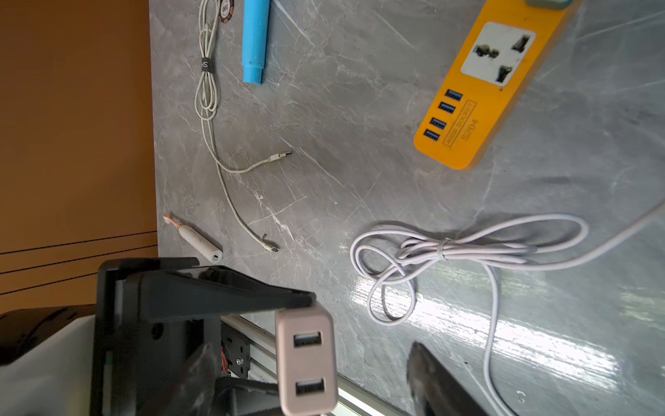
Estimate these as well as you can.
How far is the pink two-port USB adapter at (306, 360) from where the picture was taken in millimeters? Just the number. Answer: 118
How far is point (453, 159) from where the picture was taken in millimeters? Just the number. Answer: 221
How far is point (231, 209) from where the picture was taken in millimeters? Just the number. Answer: 447
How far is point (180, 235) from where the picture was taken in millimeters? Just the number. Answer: 562
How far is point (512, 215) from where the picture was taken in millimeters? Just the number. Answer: 229
